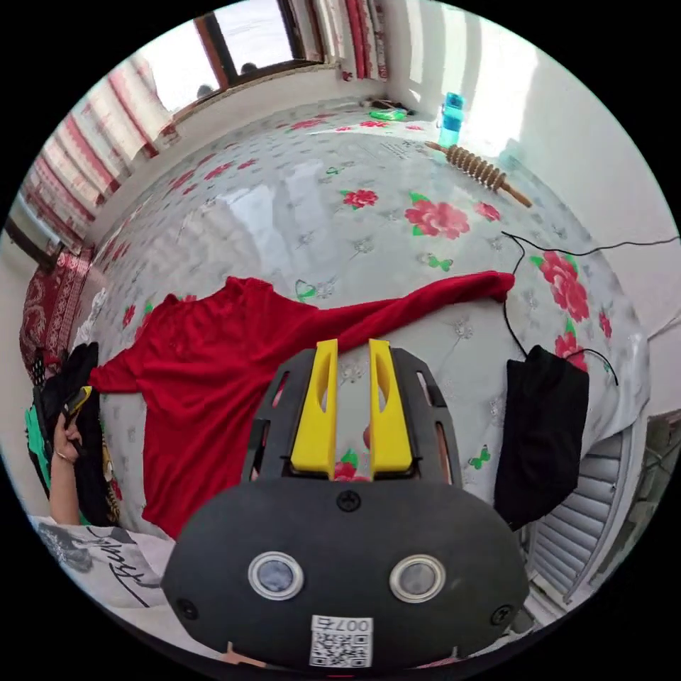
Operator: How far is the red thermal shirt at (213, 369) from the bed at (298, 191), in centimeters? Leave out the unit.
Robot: 63
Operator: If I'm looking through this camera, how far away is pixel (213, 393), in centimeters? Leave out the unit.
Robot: 40
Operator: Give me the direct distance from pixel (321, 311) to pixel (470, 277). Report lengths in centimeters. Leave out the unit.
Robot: 33
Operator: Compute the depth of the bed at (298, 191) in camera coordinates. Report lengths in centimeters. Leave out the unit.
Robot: 56
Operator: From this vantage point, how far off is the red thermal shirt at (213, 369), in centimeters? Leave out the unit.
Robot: 41
